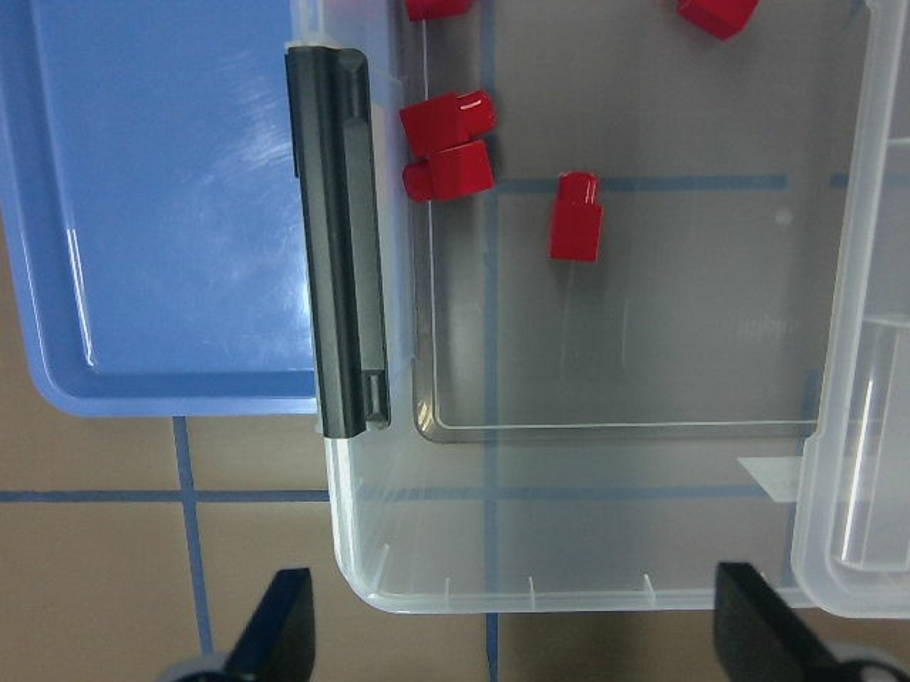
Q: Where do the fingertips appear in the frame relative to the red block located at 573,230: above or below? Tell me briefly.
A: The fingertips appear below the red block located at 573,230 in the frame.
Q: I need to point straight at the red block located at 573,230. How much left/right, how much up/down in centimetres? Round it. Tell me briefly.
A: 6 cm right and 10 cm up should do it.
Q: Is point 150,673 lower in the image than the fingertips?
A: Yes.
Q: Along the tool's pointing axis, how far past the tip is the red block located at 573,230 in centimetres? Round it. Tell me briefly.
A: The red block located at 573,230 is 28 cm ahead.
